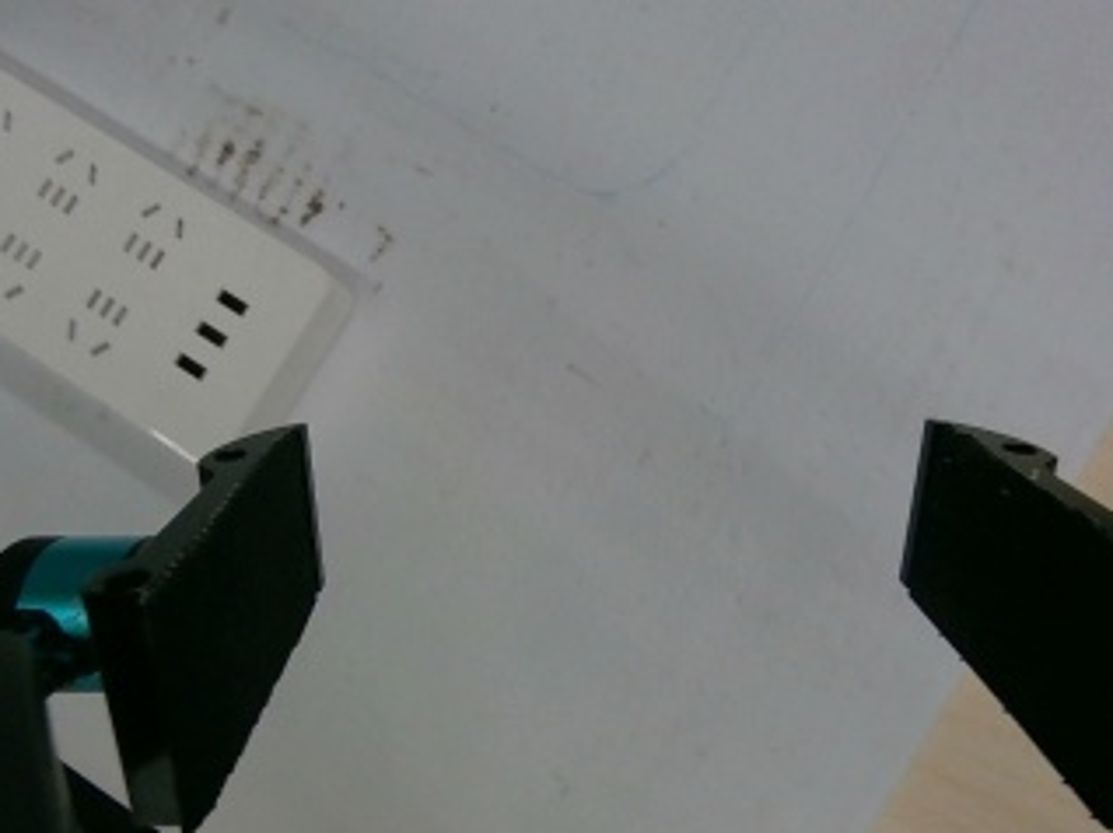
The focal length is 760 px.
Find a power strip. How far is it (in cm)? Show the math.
Position in the image: (19, 211)
Edges: (4, 337), (131, 144)
Size in the image = √((131 - 4)² + (337 - 144)²) = 231 px
Actual size ≈ 8.7 cm
Distance = focal length × actual size / size in the image = 760 × 8.7 / 231 = 28.6 cm
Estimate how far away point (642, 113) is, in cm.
30.6
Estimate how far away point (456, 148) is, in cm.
30.9
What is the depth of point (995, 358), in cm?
28.9
